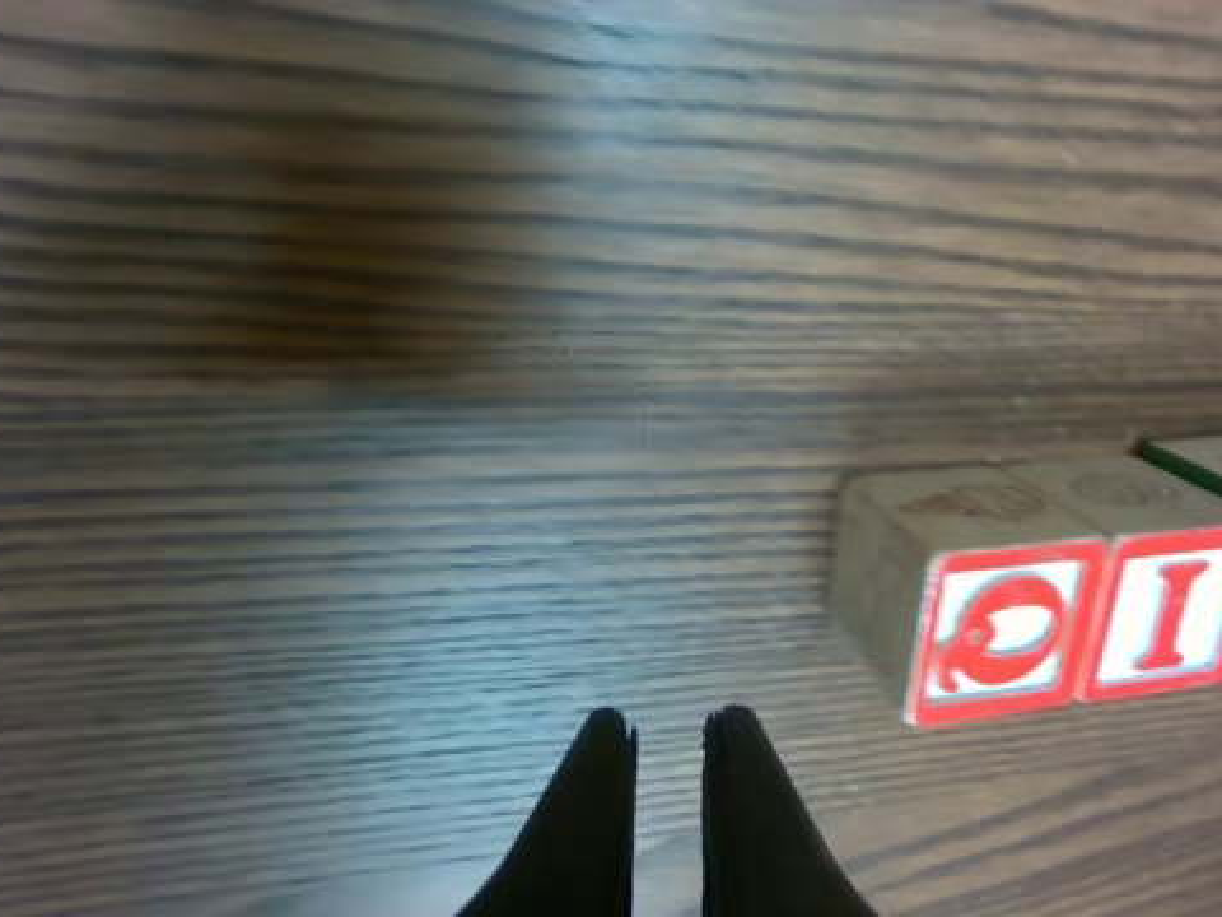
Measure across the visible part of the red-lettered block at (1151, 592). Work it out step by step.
Physical span ≈ 4.0 cm
Endpoints: (1134, 460), (1165, 692)
Apparent span = √((1165 − 1134)² + (692 − 460)²) = 234 px
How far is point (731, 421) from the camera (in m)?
0.133
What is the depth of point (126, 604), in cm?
12.1
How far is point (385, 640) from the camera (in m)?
0.133
